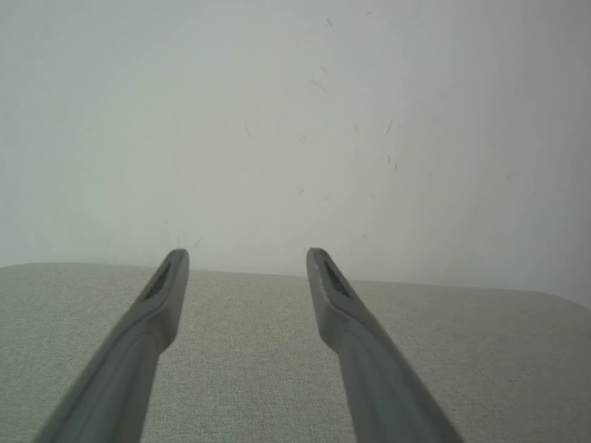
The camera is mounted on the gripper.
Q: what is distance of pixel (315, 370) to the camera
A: roughly 30.2 cm
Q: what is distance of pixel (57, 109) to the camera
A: roughly 46.6 cm
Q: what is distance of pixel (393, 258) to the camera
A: roughly 69.5 cm
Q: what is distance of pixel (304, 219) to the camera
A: roughly 62.5 cm
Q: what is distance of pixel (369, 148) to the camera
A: roughly 59.1 cm
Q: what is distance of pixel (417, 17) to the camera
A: roughly 52.0 cm
